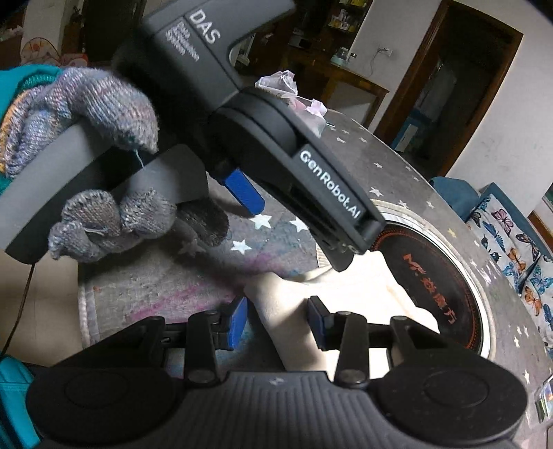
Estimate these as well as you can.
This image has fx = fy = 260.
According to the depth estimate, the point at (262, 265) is 22 cm from the camera.
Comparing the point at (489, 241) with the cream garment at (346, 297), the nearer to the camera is the cream garment at (346, 297).
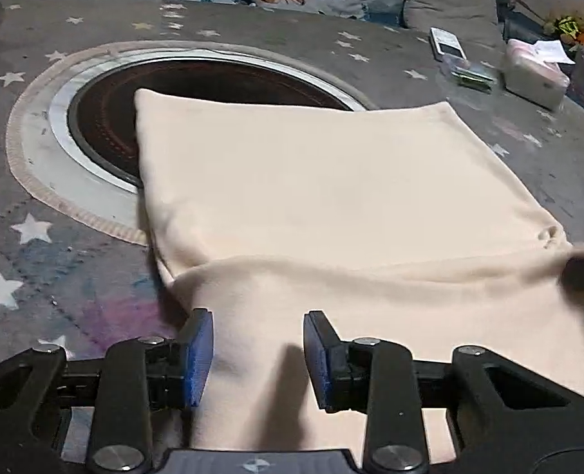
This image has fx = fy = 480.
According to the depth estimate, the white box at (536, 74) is 57 cm from the camera.
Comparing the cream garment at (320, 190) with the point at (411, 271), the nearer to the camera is the point at (411, 271).
